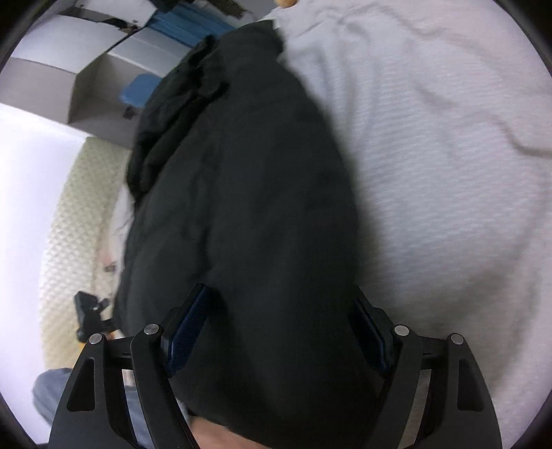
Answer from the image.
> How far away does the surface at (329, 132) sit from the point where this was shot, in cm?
13.0 centimetres.
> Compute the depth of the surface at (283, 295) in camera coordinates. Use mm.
93 millimetres.
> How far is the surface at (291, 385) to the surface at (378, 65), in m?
0.220 metres.
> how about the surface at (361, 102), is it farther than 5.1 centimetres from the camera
Yes.
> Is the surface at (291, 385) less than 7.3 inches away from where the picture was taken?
Yes.
